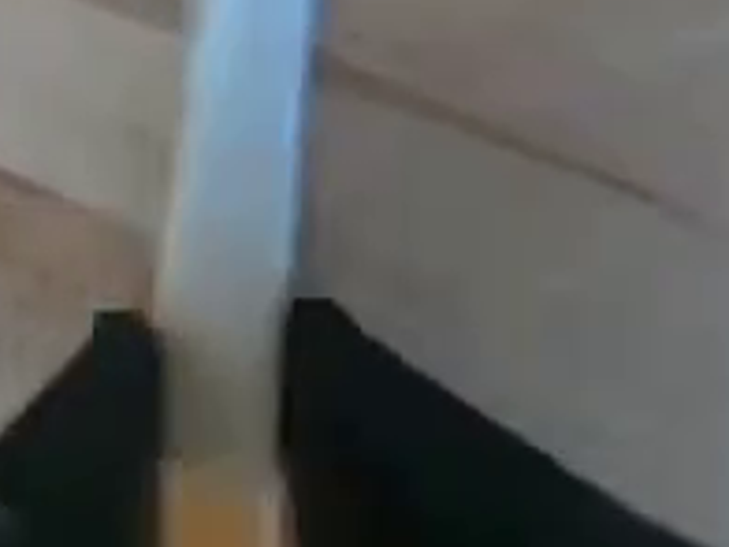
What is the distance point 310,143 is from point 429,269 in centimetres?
1.4

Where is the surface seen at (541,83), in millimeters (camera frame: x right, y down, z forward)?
(13, -14, 94)

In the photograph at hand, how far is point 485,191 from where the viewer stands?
0.096m

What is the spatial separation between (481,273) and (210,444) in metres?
0.025

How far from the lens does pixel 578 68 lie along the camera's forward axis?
0.308ft

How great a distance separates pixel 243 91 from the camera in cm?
9.3

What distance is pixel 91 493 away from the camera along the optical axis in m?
0.070

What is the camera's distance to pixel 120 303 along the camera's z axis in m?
0.098

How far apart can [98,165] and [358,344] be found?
2.5 centimetres

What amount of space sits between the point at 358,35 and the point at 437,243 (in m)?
0.017

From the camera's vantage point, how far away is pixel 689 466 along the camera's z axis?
0.337ft

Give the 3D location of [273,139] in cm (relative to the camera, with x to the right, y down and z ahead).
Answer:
(-0.7, -1.0, 9.4)

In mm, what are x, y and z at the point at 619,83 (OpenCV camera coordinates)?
(18, -14, 94)

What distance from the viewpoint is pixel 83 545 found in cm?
6.5

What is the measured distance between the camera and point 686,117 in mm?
95

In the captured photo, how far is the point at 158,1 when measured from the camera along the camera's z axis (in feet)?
0.303

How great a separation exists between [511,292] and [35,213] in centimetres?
3.9
